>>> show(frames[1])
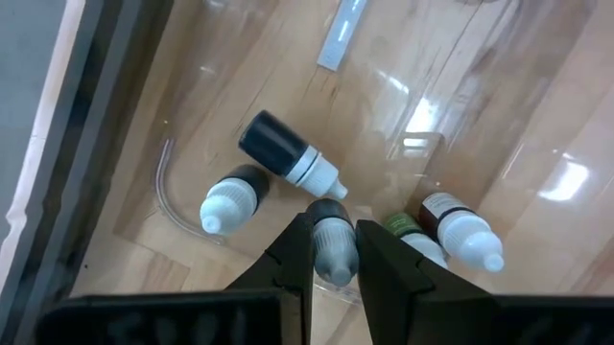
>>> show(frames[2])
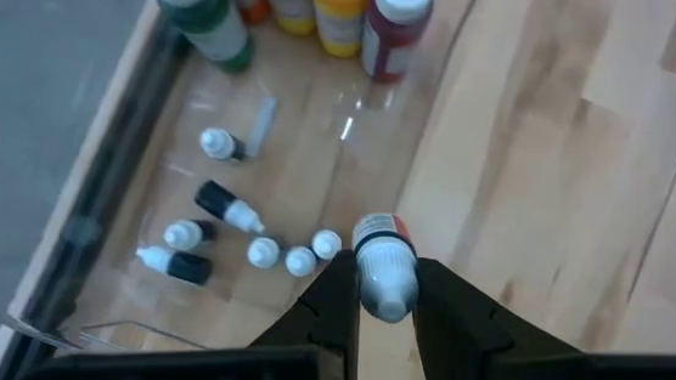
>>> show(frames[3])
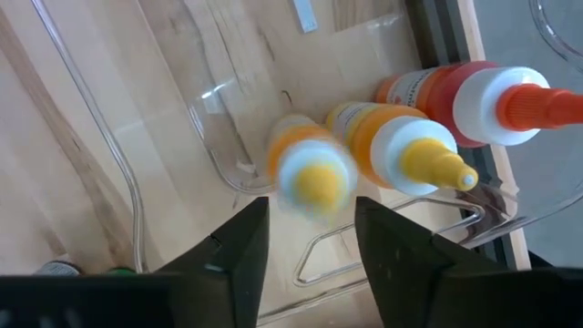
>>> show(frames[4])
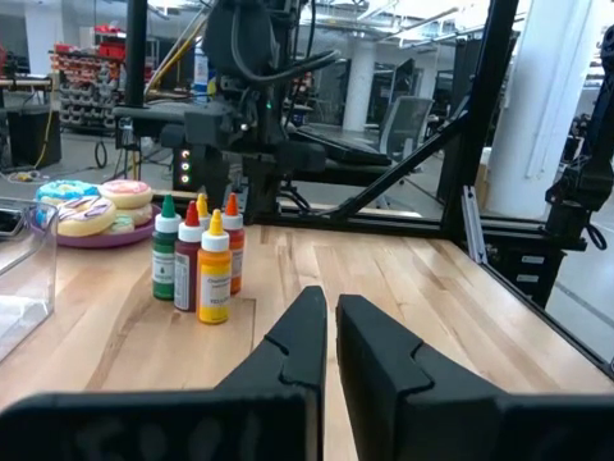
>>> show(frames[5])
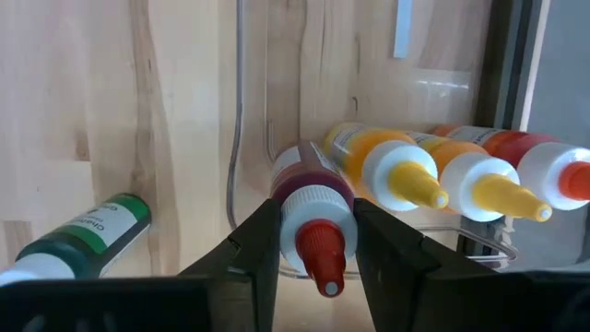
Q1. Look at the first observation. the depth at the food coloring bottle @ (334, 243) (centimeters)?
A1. ~9.5 cm.

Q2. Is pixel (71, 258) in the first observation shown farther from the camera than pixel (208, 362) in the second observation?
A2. Yes.

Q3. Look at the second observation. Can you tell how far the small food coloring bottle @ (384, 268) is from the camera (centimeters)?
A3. ~9.6 cm.

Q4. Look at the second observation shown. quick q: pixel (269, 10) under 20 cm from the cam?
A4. No.

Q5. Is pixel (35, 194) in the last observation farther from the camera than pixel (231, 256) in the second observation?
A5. No.

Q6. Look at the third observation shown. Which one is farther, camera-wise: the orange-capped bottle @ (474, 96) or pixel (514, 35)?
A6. Pixel (514, 35).

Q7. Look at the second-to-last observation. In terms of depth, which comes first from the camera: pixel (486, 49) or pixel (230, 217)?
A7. Pixel (230, 217).

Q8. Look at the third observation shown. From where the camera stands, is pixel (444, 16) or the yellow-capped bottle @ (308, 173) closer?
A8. The yellow-capped bottle @ (308, 173).

